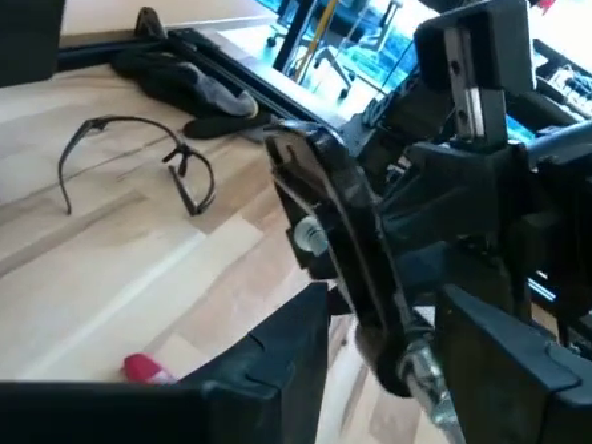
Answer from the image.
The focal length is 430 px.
the spot at [483, 303] depth estimate (cm): 8.7
est. distance the spot at [284, 380] to the spot at [483, 303] (cm): 4.9
the spot at [389, 111] camera distance (cm): 57.8
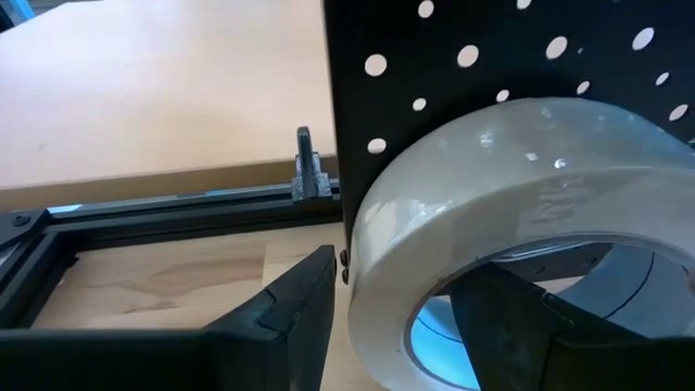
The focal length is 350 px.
the spot at [340, 374] depth estimate (cm): 16.2
est. distance the spot at [136, 234] to the spot at [136, 41] (cm): 48.0
the spot at [136, 41] camera distance (cm): 56.1
